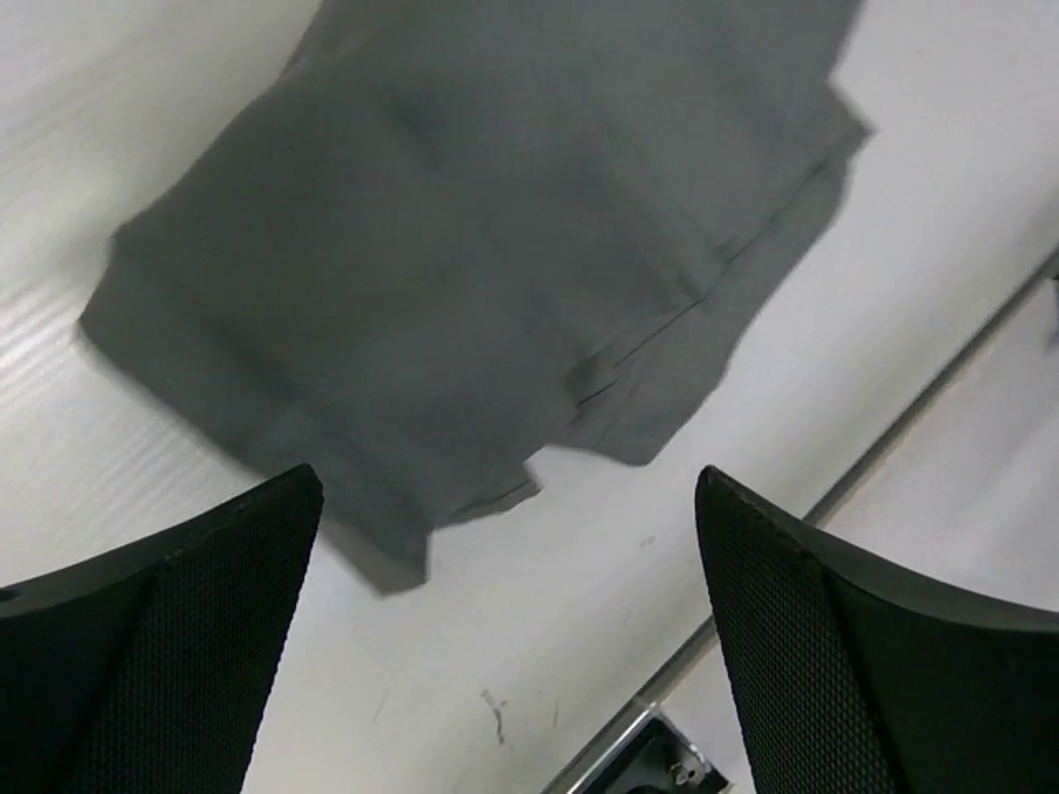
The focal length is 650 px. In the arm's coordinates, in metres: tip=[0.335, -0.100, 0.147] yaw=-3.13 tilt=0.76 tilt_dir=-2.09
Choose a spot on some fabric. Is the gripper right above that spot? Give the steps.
Fabric: pixel (498, 230)
Going straight down, the gripper lands at: (410, 400)
Error right in the picture ≈ 0.031 m
Error up in the picture ≈ 0.056 m
Picture right, in the arm's axes = (cos(yaw), sin(yaw)) = (cos(-3.13), sin(-3.13)) = (-1.000, -0.012)
Picture up, in the arm's axes = (-sin(yaw), cos(yaw)) = (0.012, -1.000)
Move = error right · picture right + error up · picture up = 0.031 · (-1.000, -0.012) + 0.056 · (0.012, -1.000) = (-0.030, -0.056) m
Goal = tip + move = (0.335, -0.100) + (-0.030, -0.056) = (0.305, -0.156) m
Distance to move = √((-0.030)² + (-0.056)²) = 0.064 m
Lined up (within 0.02 m)? 0.064 ≥ 0.02, so no
